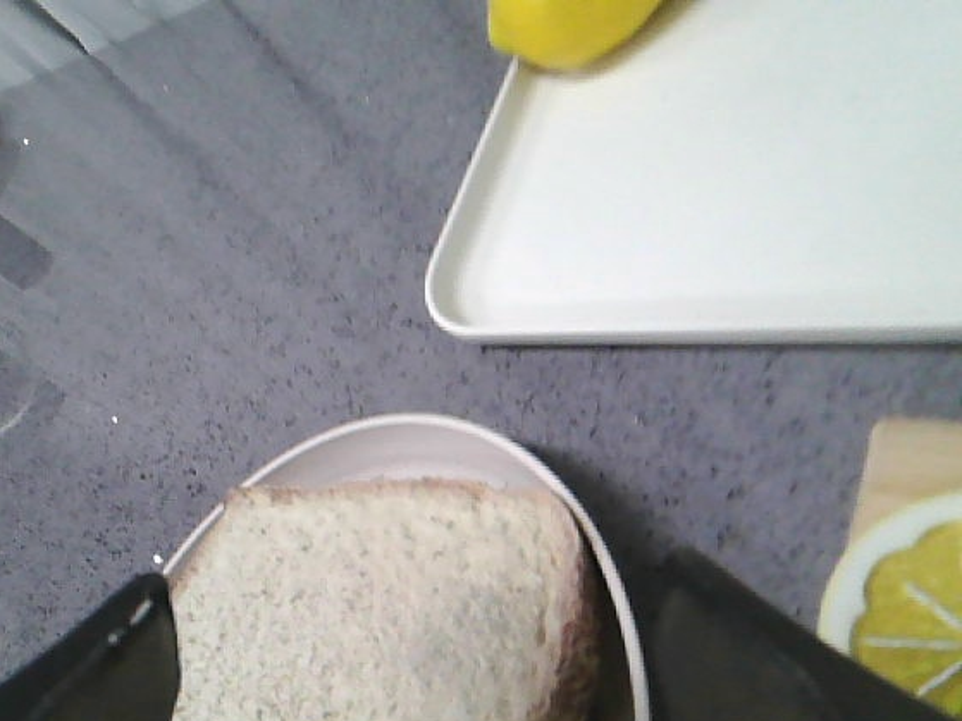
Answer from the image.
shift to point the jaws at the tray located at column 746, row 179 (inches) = right 4, up 2
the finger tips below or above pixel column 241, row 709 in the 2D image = above
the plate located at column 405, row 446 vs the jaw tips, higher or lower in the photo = higher
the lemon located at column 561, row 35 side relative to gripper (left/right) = right
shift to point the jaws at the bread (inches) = left 0, down 2
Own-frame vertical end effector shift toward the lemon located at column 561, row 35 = up
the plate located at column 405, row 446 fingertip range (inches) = 6
